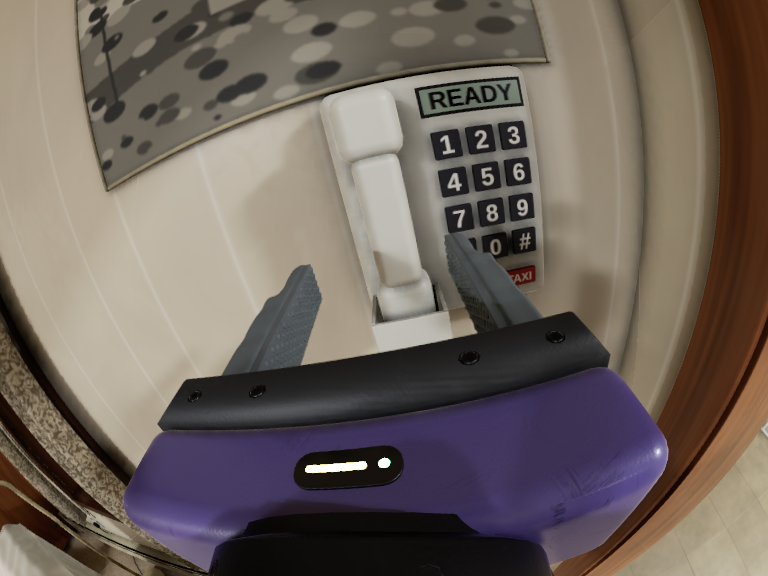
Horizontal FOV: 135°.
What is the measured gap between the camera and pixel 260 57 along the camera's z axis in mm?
247

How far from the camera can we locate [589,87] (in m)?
0.258

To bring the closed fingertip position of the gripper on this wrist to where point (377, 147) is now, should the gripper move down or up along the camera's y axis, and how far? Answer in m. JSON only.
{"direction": "up", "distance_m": 0.088}

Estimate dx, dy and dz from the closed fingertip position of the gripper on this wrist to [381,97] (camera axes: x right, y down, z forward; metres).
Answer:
(0.000, -0.122, 0.015)

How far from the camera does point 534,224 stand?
0.291m

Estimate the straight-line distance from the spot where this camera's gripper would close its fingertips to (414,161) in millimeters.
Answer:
130

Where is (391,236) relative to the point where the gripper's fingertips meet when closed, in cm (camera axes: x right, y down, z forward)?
(0.8, -2.8, 6.0)

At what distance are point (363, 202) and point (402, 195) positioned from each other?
29mm

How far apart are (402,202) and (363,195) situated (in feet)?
0.096

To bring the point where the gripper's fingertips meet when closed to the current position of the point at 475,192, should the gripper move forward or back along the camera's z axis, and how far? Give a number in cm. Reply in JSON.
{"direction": "forward", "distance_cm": 9.3}

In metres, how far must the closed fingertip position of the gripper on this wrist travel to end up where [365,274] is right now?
0.134

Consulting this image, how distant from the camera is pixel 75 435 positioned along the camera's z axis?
17.77 inches

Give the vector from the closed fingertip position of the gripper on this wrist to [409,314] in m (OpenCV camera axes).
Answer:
(0.024, 0.034, 0.091)

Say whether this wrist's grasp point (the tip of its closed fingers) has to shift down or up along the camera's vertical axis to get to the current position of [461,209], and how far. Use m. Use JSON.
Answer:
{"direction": "up", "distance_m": 0.059}

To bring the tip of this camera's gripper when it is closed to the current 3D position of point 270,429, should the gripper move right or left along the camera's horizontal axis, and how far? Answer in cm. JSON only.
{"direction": "left", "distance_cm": 2.2}

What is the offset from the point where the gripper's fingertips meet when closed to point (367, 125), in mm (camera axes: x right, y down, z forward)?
(-10, -102, 23)

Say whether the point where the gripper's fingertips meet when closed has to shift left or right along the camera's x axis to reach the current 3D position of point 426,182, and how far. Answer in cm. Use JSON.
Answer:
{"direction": "right", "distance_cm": 3.9}

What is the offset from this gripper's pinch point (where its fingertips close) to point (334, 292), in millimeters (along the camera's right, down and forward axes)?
(-54, 17, 181)

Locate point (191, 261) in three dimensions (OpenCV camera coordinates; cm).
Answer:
(-23.4, -3.2, 34.6)

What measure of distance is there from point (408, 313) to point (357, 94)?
0.180m
